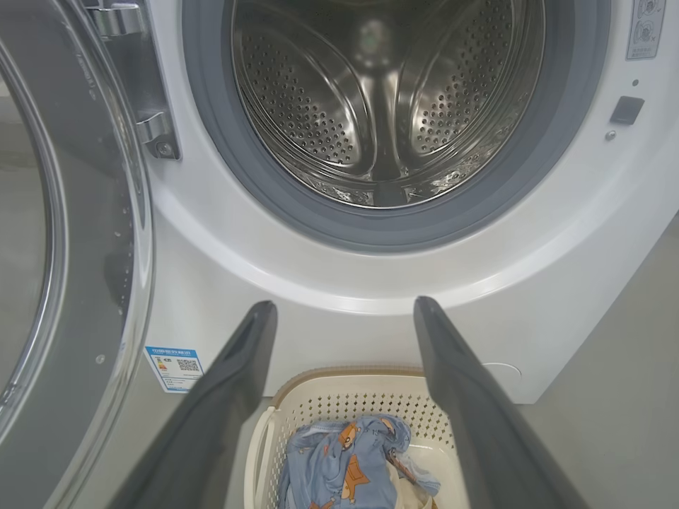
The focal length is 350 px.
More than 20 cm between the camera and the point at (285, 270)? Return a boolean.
True
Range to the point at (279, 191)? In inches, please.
12.9 in.
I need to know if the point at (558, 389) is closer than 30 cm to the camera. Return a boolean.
False
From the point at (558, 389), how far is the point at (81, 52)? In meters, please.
0.713 m.
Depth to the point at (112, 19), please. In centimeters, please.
21.7 cm.
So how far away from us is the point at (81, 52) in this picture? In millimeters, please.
192 mm.
